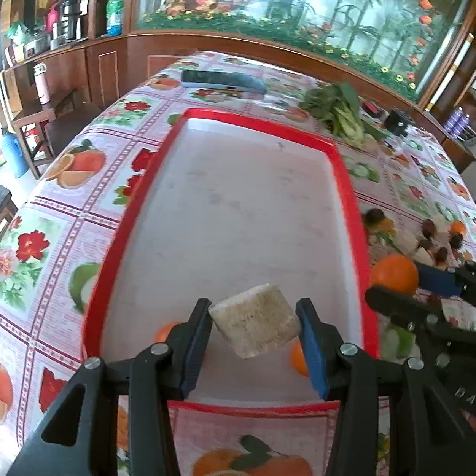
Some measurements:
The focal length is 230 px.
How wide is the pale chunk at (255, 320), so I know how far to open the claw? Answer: About 3.2 centimetres
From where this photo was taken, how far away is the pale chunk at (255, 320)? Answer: About 9.6 centimetres
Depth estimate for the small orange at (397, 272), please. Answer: About 12.6 centimetres
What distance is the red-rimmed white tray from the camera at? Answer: About 22.0 centimetres
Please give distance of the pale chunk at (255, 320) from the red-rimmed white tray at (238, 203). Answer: About 14.3 centimetres
